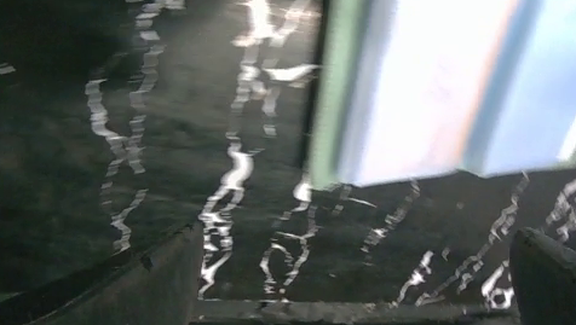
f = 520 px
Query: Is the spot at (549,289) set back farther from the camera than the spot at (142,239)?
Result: No
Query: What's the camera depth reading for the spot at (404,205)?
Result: 265mm
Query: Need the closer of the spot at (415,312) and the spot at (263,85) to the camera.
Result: The spot at (263,85)
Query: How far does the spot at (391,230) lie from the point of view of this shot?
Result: 273mm
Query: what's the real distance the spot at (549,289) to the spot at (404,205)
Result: 153mm
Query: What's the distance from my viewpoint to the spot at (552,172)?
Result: 280mm
